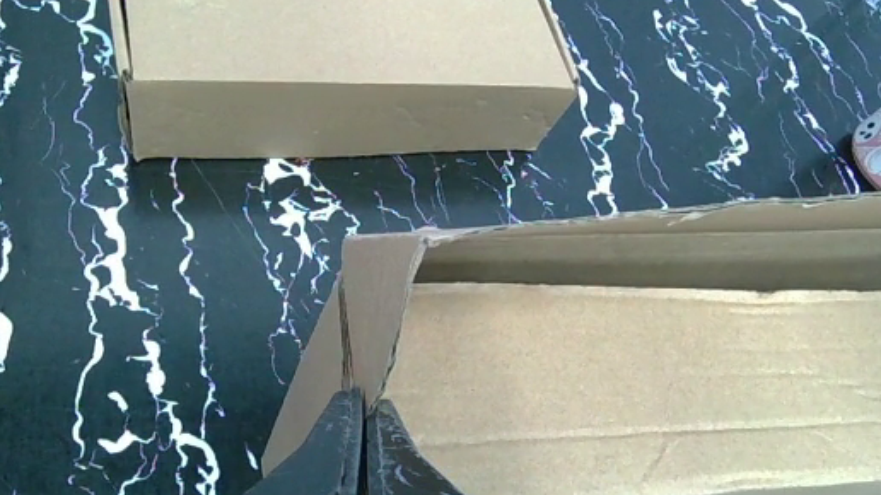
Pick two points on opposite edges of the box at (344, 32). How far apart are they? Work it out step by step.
Physical size: about 26.1 cm
Endpoints: (114, 35), (558, 31)
Size in the image = sqrt((558 - 114)^2 + (35 - 31)^2) = 444 px
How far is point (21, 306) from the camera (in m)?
0.322
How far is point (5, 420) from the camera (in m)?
0.300
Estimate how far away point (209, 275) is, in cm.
35.4
